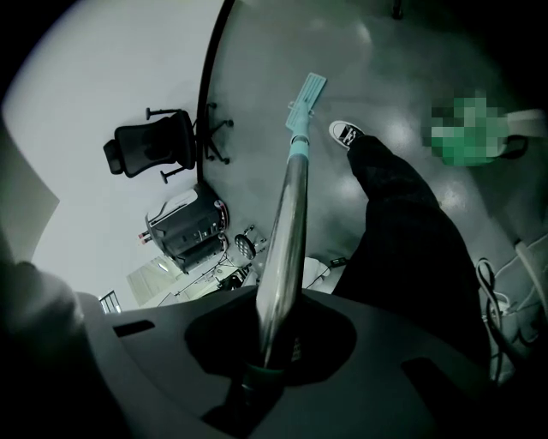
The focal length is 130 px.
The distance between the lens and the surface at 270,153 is 0.920 m.
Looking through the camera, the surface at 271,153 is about 0.915 m away.
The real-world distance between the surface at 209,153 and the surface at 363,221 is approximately 1.768 m.
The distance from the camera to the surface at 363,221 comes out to 0.694 m.
